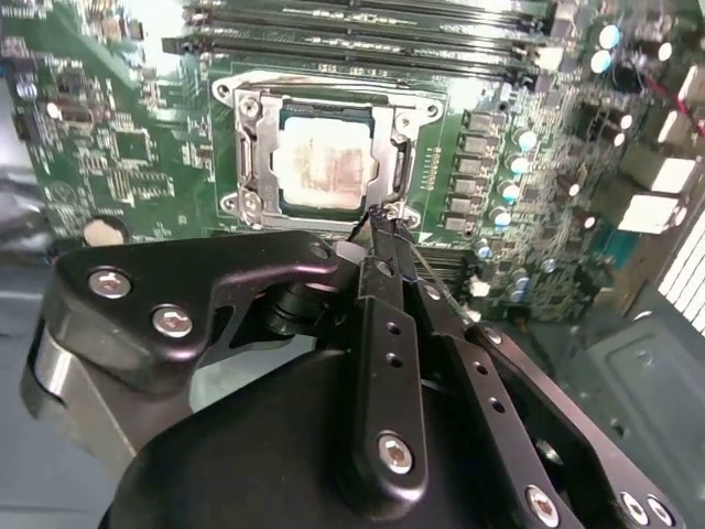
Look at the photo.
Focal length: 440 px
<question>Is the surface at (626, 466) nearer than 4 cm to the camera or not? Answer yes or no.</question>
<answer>no</answer>
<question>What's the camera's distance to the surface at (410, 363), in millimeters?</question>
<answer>83 mm</answer>
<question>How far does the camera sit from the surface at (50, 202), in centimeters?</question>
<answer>22.2 cm</answer>
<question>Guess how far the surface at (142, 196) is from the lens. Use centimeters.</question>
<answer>22.1 cm</answer>
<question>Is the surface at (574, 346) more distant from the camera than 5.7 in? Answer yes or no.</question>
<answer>yes</answer>
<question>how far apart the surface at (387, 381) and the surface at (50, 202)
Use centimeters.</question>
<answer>22.4 cm</answer>
